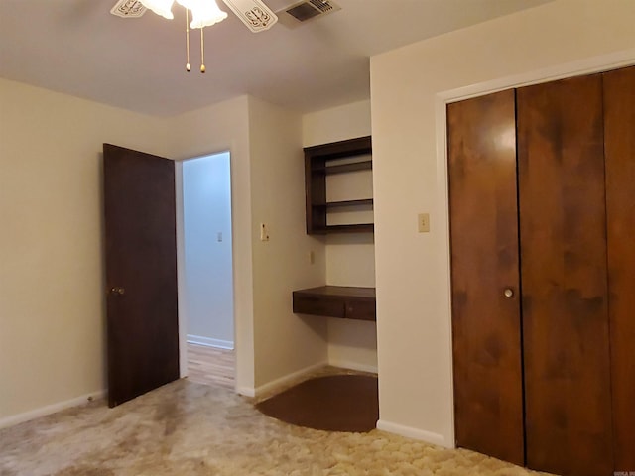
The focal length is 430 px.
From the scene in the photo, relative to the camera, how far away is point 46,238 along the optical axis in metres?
3.14

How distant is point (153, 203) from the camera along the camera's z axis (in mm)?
3648

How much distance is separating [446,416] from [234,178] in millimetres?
2295

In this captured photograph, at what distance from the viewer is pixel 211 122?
363cm

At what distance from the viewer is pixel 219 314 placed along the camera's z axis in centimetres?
510

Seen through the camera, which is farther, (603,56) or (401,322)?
(401,322)

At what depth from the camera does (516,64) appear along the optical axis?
224 cm

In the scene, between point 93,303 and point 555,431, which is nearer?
point 555,431

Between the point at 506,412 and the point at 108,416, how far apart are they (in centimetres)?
260

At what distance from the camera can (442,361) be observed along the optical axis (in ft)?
8.11

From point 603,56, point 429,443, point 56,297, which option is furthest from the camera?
point 56,297

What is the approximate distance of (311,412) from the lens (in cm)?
302

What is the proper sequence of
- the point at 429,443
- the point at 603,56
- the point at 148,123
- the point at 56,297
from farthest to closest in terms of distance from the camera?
the point at 148,123 → the point at 56,297 → the point at 429,443 → the point at 603,56

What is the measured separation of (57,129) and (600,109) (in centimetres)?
349

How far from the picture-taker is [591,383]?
2.08 metres

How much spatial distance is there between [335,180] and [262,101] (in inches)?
39.3

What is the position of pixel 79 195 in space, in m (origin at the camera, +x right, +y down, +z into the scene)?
(-1.85, -0.33, 3.35)

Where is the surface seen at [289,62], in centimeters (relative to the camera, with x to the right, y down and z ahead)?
(-18, -113, 279)

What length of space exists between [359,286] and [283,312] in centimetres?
76

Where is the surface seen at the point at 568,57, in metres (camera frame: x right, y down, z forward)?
(1.23, -0.89, 2.12)

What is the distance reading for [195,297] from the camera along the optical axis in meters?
5.32

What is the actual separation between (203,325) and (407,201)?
353 cm

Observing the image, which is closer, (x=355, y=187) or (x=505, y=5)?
(x=505, y=5)
